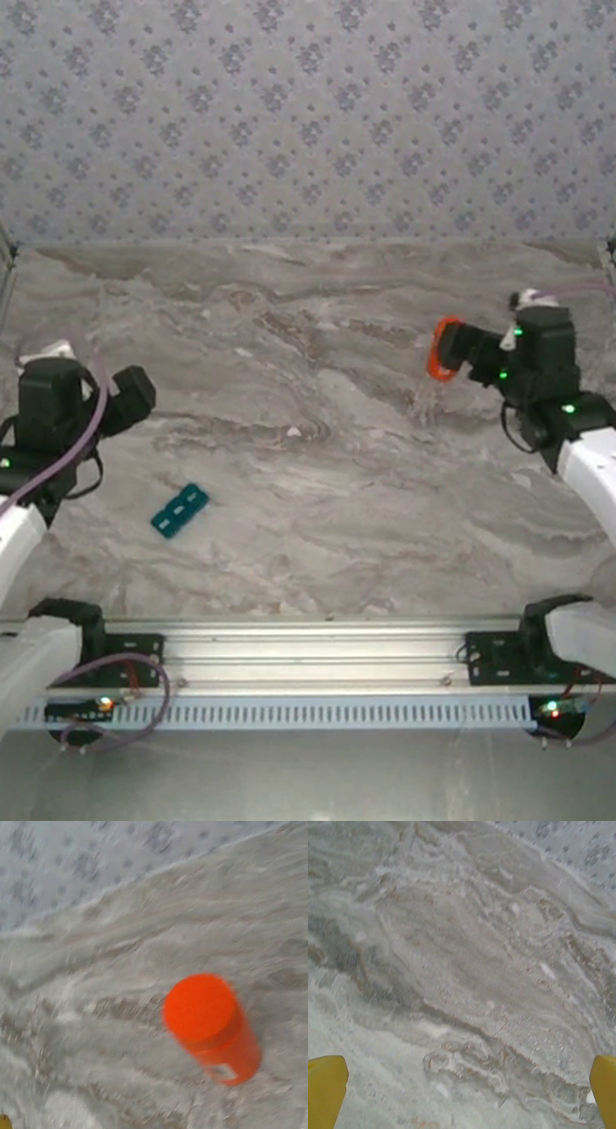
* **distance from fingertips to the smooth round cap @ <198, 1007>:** 0.133 m
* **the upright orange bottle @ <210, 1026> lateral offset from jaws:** right by 0.022 m
